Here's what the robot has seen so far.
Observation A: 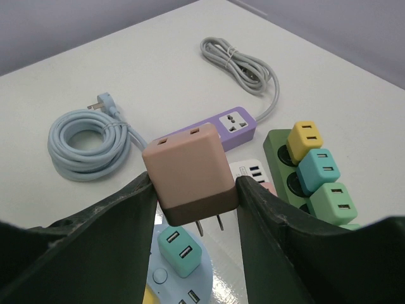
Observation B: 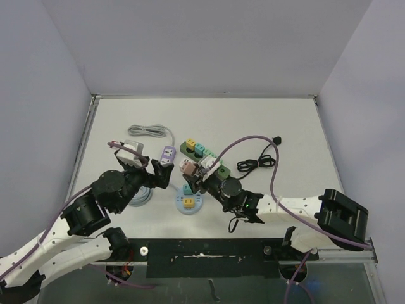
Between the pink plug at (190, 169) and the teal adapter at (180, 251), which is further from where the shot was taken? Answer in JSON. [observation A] {"value": "teal adapter"}
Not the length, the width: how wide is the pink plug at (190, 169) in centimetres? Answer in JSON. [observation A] {"value_cm": 3.9}
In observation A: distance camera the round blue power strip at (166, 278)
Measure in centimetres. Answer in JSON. {"value_cm": 24.6}
